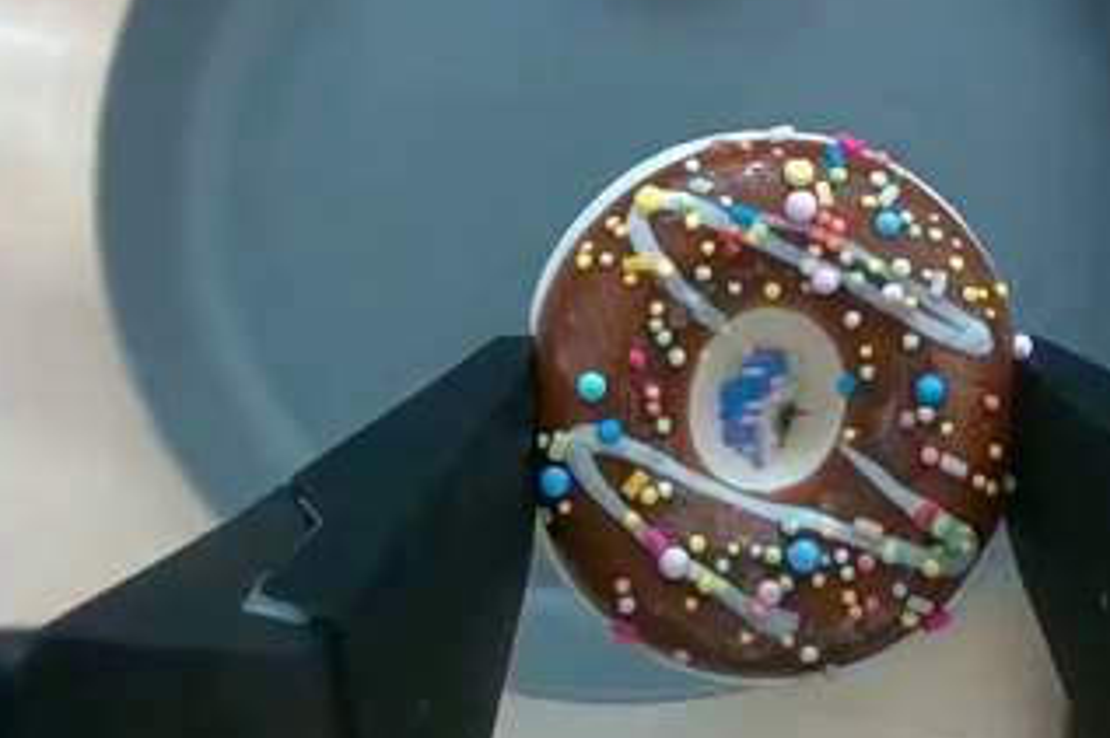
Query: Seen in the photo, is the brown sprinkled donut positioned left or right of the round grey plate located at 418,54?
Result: Right
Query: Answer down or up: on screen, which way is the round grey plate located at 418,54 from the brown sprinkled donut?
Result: Up
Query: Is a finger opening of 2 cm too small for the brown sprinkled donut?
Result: Yes
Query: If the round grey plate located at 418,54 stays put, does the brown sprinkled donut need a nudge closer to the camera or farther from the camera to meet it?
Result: Farther
